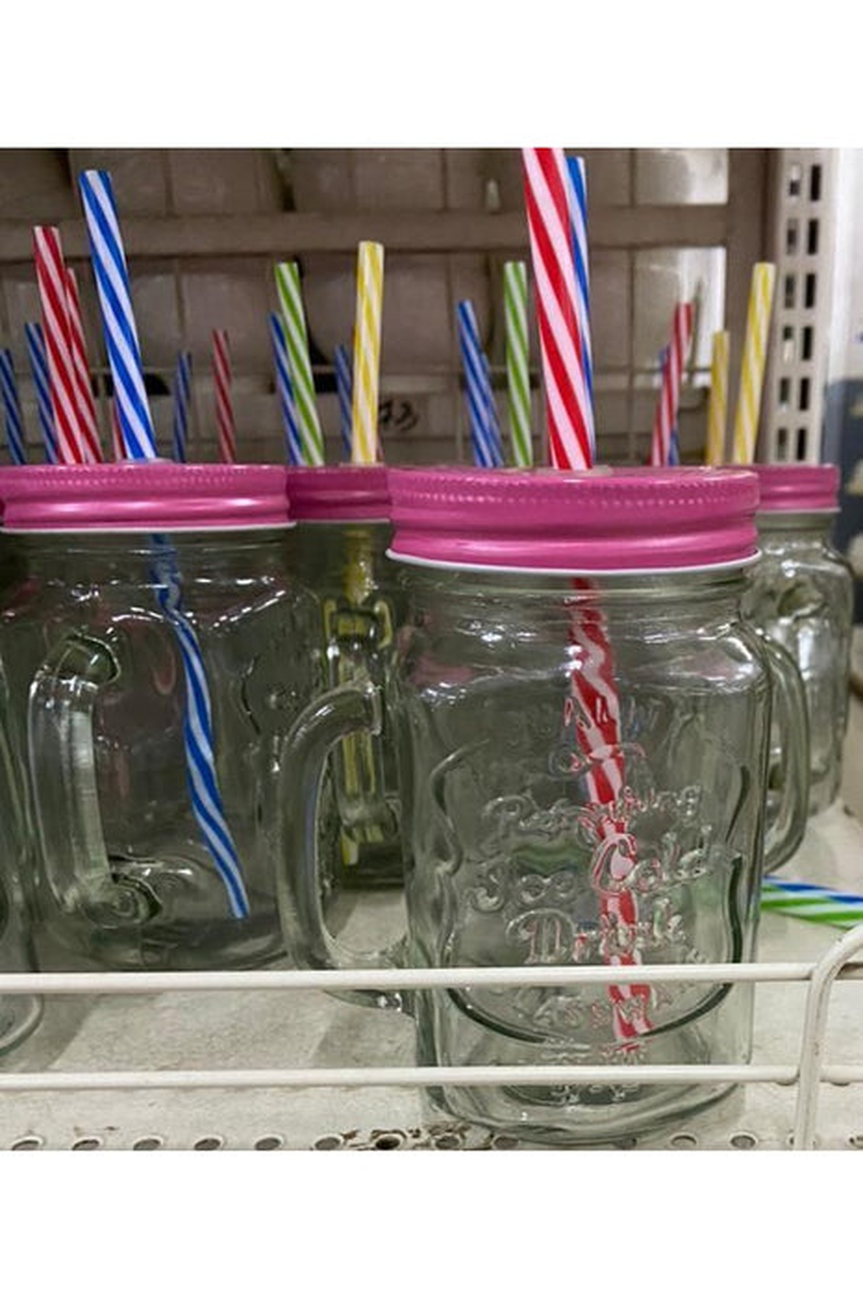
the pink metal lid at (575, 517) further than 0.5 metres from cam
A) No
B) Yes
-> A
Estimate how far from the lens the red and white striped straw at (556, 308) is.
A) 0.580 metres
B) 0.281 metres
-> B
Estimate the distance from the camera to the glass mason jar at (571, 780).
A) 0.145 metres
B) 0.298 metres
C) 0.611 metres
D) 1.255 metres
-> B
Less than 0.43 metres from the camera: is that where the plastic straw at (584, 616) is?
A) Yes
B) No
-> A
